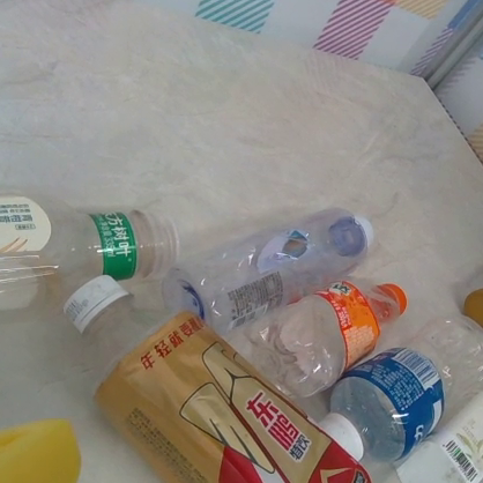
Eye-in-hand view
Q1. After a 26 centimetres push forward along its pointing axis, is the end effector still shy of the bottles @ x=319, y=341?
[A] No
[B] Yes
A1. [A] No

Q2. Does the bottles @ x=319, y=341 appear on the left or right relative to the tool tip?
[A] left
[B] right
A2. [B] right

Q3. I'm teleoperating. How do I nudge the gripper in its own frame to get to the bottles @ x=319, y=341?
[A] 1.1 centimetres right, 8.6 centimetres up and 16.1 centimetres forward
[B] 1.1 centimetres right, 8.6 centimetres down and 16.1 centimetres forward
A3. [B] 1.1 centimetres right, 8.6 centimetres down and 16.1 centimetres forward

